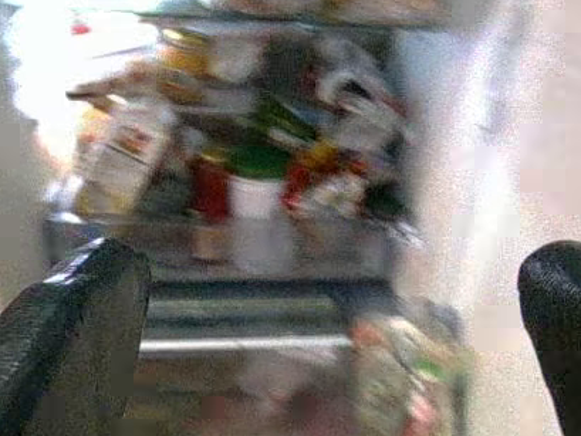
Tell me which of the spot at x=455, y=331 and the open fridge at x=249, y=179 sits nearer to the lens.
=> spot at x=455, y=331
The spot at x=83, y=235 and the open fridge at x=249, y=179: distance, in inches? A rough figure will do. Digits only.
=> 9
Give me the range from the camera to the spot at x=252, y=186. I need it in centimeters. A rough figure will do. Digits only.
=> 75
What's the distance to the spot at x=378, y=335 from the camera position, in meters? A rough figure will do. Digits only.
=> 0.57
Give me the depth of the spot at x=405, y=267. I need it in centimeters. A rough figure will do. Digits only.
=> 75
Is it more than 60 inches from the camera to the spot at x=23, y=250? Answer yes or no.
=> No.
